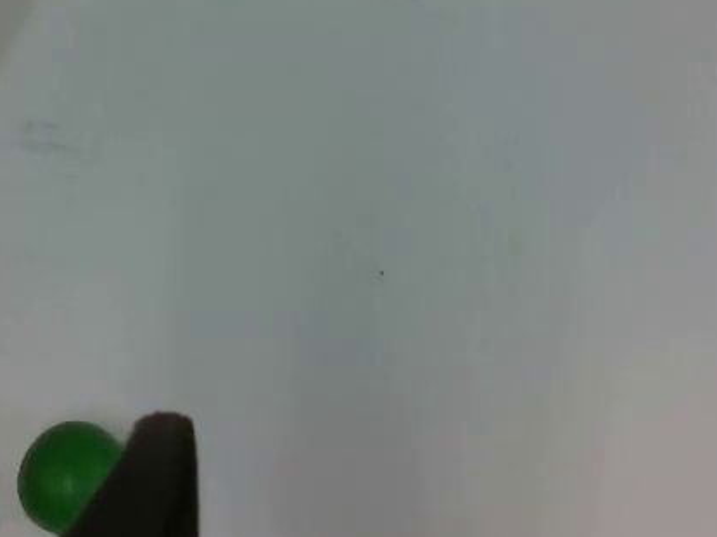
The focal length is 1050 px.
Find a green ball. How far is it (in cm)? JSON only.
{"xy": [68, 473], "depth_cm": 41.7}
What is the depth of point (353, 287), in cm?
50.5
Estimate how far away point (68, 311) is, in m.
0.50
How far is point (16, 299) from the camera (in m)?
0.50
